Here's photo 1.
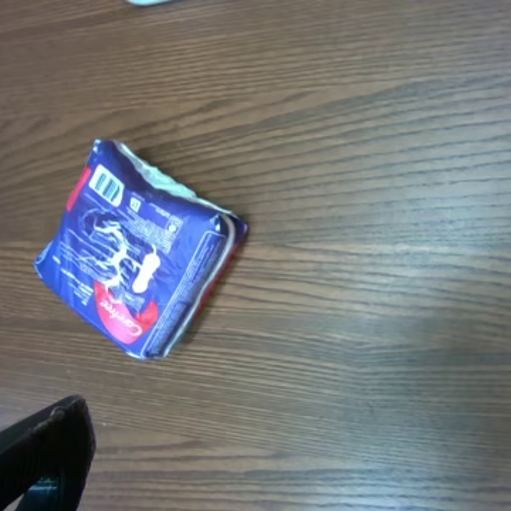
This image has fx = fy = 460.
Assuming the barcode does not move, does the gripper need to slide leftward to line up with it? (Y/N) Y.
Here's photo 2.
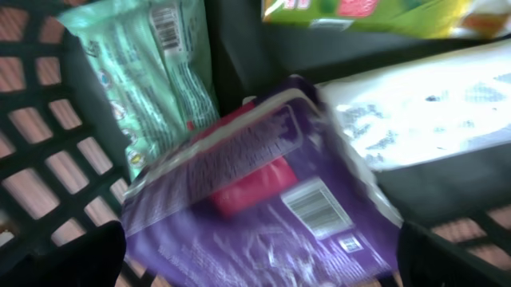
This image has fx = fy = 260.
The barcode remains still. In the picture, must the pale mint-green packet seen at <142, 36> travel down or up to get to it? down
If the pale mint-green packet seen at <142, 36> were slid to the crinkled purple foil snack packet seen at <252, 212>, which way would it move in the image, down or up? down
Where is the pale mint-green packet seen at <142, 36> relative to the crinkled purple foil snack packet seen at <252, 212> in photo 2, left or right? left
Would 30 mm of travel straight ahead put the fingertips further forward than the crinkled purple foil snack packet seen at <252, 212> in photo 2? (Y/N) Y.
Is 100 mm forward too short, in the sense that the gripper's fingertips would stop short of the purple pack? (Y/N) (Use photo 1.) Y.
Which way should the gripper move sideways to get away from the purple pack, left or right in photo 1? right
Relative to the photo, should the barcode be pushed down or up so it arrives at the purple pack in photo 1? down
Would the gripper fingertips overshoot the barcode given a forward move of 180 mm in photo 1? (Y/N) N.
